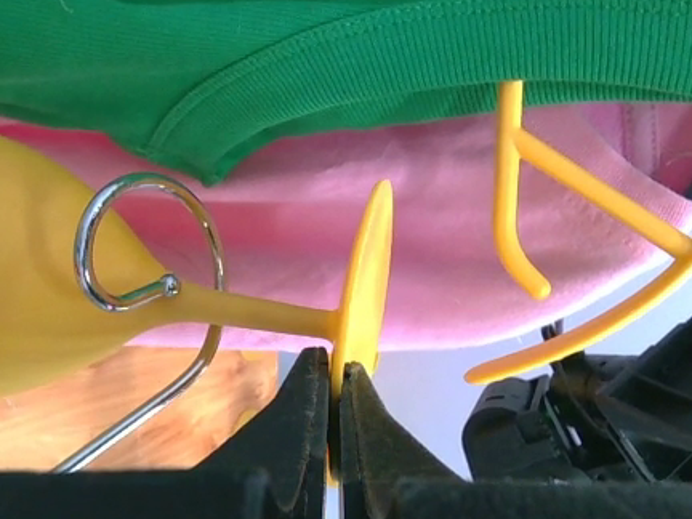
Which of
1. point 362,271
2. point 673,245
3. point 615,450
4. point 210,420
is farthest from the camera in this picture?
point 210,420

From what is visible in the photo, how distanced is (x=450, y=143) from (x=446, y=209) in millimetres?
23

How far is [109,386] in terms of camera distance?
0.588m

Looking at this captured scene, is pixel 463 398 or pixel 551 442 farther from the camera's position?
pixel 463 398

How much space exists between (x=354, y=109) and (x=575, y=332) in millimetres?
95

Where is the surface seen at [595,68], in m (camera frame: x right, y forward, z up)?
(0.063, 0.162, 0.049)

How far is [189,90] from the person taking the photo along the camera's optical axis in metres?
0.195

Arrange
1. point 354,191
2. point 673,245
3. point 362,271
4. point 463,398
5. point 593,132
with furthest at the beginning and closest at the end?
1. point 463,398
2. point 354,191
3. point 593,132
4. point 673,245
5. point 362,271

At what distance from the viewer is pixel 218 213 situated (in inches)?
9.89

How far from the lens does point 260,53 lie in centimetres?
18.0

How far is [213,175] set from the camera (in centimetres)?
23.4

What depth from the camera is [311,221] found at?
0.238 meters

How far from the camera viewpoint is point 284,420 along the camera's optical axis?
98mm

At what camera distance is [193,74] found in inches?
7.43

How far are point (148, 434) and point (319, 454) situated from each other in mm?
608

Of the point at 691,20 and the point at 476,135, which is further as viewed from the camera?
the point at 476,135

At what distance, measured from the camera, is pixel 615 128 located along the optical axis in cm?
19.9

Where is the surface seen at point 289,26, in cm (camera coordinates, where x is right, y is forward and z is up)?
(-1.6, 17.6, 6.5)

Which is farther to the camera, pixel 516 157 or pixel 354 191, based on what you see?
pixel 354 191

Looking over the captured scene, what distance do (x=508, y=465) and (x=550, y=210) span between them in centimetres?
29.4

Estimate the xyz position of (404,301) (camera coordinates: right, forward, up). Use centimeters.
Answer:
(2.0, 21.7, -1.5)
